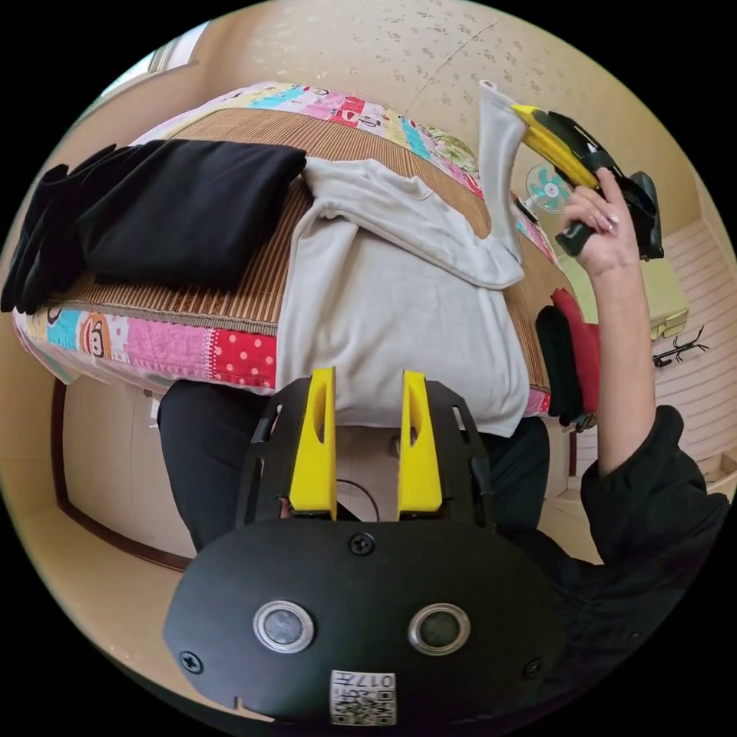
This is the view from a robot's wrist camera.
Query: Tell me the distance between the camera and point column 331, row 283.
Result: 9.5 inches
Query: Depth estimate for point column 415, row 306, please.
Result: 11.8 inches
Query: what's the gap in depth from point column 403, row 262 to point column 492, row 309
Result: 2.7 inches
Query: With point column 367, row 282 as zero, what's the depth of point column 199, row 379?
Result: -2.6 inches
